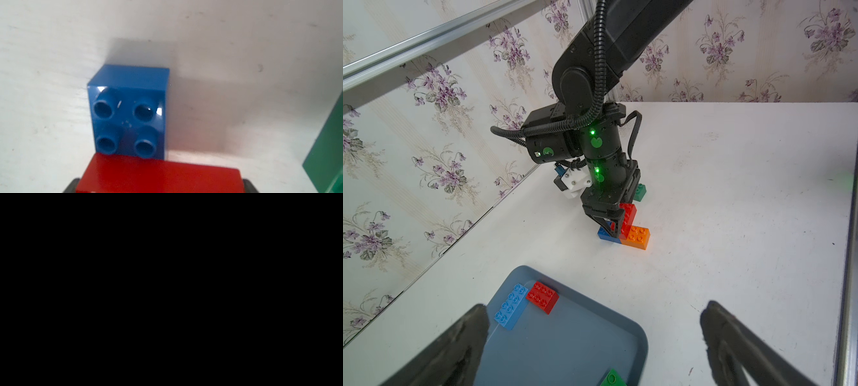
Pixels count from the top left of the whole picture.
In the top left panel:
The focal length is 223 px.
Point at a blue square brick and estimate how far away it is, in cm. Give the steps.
Pixel: (130, 114)
Opposite edges: (90, 109), (165, 113)
Span in the image = sqrt((165 - 90)^2 + (113 - 109)^2) = 75 px
Real span: about 2.9 cm
Distance = focal length * real span / span in the image = 223 * 2.9 / 75 = 8.6 cm
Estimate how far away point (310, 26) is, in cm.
9.2
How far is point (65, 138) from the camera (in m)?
0.122
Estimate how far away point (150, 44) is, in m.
0.099
